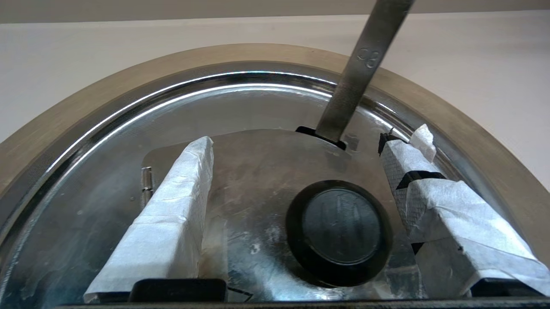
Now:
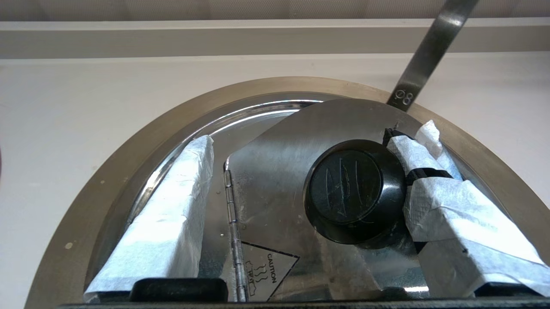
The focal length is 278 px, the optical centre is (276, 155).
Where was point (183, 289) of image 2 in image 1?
on the gripper
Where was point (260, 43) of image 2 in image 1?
[190, 16]
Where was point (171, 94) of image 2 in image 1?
[76, 81]
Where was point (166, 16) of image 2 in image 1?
out of view
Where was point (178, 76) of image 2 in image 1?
[88, 58]
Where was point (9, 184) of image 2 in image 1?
out of view
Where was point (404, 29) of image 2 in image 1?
out of view
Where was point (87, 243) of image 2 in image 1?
out of view
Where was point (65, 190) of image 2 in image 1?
out of view
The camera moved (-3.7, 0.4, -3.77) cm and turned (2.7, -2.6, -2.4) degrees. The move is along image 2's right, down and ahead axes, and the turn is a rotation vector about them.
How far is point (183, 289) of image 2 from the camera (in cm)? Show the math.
Match in image 1: it moves with the camera, so can't triangulate
Estimated depth ≈ 5.5 cm
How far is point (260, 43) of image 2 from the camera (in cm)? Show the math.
Match in image 1: (190, 16)
Lens distortion: small
Corrected for the turn = (190, 16) rotated by (-2.7, 2.6, 2.4) degrees = (211, 31)
Parallax in x = 211 - 260 = -49 px
Pixels from centre = 211 - 276 = -65 px
Depth = (focal length × move right - pixels from centre × move ahead) / parallax = (278 × (-3.7) - (-65) × (-3.77)) / (-49) = (-1028.6 - 245.05) / (-49) = -1273.65 / (-49) = 26.0 cm
